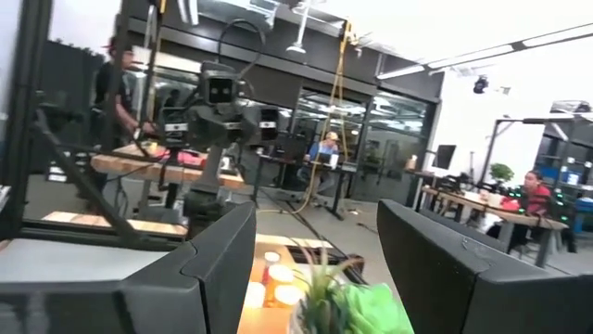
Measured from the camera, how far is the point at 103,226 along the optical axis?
0.685 metres

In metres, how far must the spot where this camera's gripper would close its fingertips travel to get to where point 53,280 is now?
0.575

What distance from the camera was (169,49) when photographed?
4168mm

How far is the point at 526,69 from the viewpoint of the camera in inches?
165.50

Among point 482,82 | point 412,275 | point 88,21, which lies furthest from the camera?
point 482,82

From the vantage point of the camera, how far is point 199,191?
26.78 inches

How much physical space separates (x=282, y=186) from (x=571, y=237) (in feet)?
11.505

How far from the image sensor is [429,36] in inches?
158.87

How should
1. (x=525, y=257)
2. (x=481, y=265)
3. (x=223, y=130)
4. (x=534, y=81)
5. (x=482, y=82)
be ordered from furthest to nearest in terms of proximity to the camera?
(x=482, y=82) > (x=534, y=81) > (x=525, y=257) > (x=223, y=130) > (x=481, y=265)

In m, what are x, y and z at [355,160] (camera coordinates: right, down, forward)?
(1.003, -0.065, 5.048)

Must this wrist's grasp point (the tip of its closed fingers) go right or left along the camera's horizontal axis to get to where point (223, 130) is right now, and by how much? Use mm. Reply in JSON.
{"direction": "left", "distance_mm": 105}

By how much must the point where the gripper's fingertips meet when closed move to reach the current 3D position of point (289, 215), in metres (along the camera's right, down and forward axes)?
(-0.086, 0.682, 3.997)

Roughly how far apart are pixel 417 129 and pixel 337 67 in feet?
5.750

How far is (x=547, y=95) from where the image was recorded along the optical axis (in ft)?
13.418

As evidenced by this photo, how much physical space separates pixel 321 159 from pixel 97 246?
3914mm

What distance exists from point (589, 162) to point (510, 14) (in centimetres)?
236.5

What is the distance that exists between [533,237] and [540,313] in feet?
12.037

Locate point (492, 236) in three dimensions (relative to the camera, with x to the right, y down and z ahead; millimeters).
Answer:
(2001, 731, 3035)

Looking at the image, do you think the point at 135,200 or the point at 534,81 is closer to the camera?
the point at 135,200

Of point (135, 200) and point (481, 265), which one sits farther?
point (135, 200)

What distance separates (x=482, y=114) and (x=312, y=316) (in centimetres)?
534.3

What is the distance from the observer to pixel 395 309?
312 mm

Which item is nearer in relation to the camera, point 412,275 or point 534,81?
point 412,275

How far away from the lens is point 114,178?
1.541m

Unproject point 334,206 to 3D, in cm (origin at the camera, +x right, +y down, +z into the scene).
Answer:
(59.5, 64.9, 463.6)

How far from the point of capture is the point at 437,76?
513.2 centimetres

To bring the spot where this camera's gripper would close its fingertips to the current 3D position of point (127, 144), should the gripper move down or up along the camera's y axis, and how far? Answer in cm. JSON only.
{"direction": "up", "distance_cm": 15.2}
